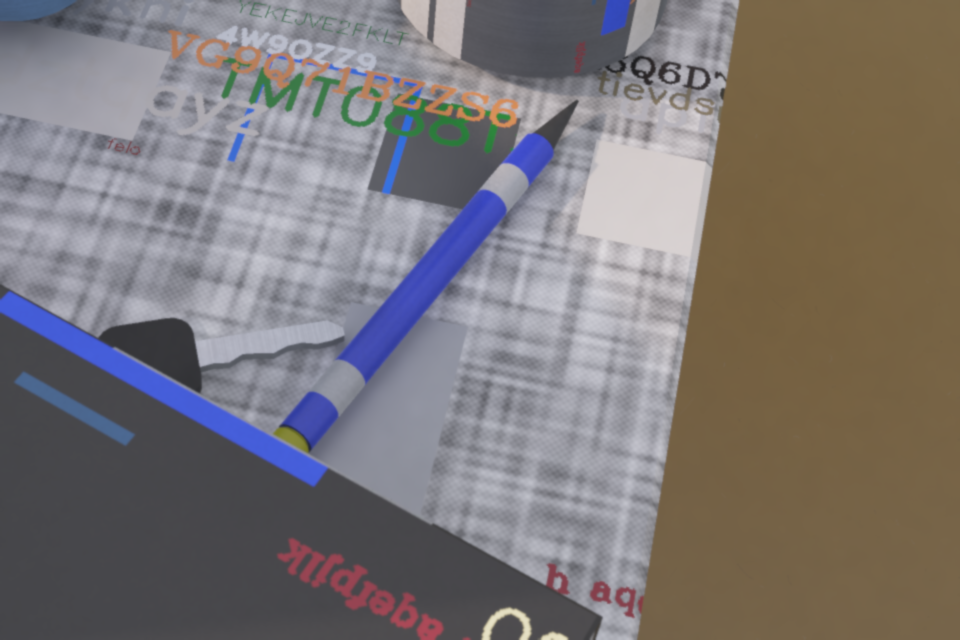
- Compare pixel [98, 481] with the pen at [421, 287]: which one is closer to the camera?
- Pixel [98, 481].
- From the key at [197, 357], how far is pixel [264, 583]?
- 123 mm.
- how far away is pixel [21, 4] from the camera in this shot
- 398 mm.
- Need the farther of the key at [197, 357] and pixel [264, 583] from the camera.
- The key at [197, 357].
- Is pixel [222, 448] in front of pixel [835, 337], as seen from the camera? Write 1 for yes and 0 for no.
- 1
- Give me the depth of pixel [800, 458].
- 1089 mm.
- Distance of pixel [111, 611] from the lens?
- 245 mm.
